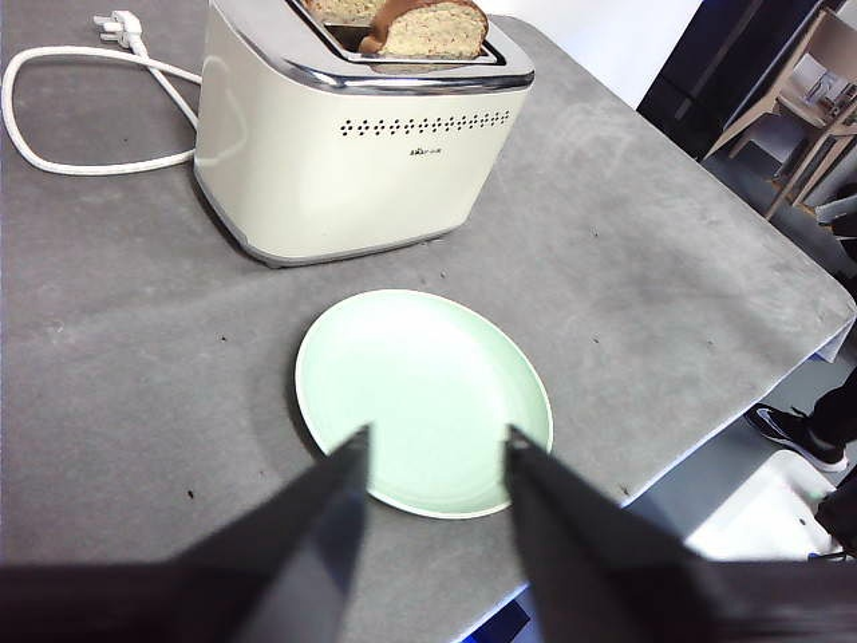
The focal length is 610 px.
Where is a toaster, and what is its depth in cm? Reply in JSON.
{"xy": [338, 153], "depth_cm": 42.5}
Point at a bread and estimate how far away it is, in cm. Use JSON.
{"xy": [409, 27], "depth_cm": 41.7}
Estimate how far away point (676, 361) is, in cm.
62.0
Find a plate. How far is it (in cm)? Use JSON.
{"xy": [406, 362], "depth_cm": 48.4}
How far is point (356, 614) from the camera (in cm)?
35.4
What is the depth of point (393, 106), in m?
0.419
